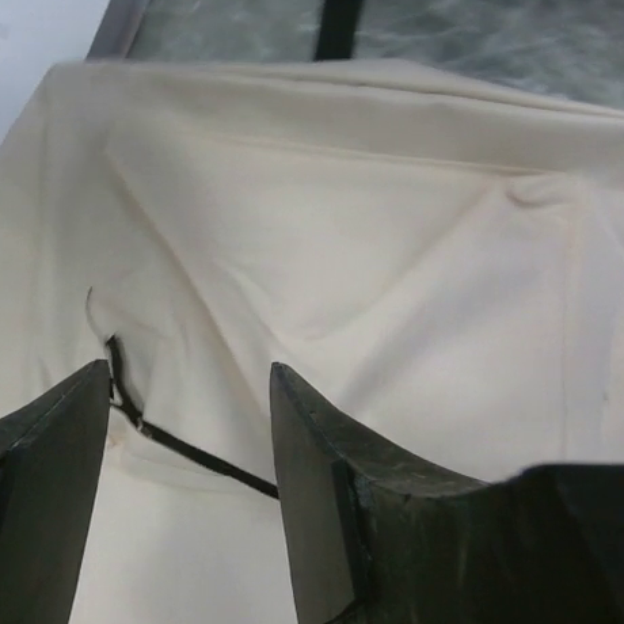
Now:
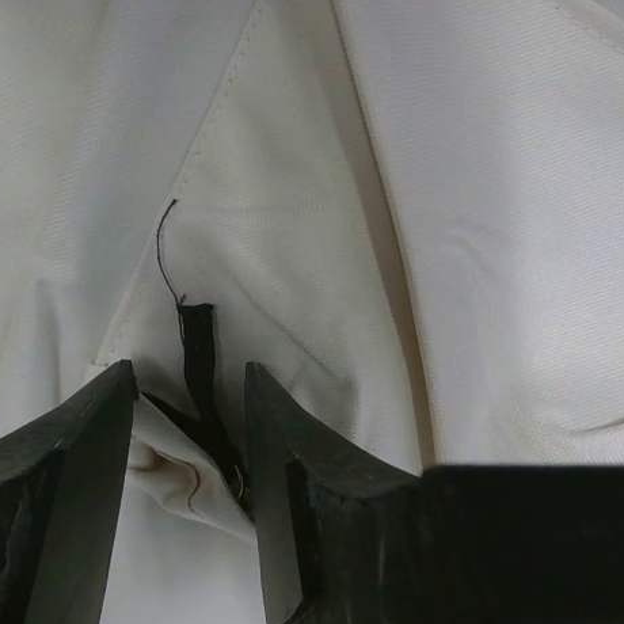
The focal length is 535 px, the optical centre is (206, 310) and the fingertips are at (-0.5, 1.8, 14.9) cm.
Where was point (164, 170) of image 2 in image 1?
[83, 273]
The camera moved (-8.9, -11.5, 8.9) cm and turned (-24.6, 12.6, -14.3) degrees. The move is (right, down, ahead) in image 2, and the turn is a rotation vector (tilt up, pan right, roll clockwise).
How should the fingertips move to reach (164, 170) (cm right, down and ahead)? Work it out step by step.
Same point in image 1: (83, 273)
Lens distortion: small
Corrected for the turn = (83, 273) rotated by (24.6, -12.6, 14.3) degrees = (-31, -51)
Parallax in y = -51 - 170 = -221 px
Pixels from centre = -51 - 310 = -361 px
Depth = (focal length · move down - pixels from centre · move ahead) / parallax = (535 · (-11.5) - (-361) · 8.9) / (-221) = (-6152.5 - (-3212.9)) / (-221) = -2939.6 / (-221) = 13.3 cm
Right of the camera = (x - centre x) · depth / focal length = (164 - 206) · 13.3 / 535 = -1.0 cm
Down from the camera = (y - centre y) · depth / focal length = (170 - 310) · 13.3 / 535 = -3.5 cm
Offset = (right, down, depth) - fingertips = (-1.0, -3.5, 13.3) - (-0.5, 1.8, 14.9) = (-0.5, -5.3, -1.6) cm
Between the fingers? no
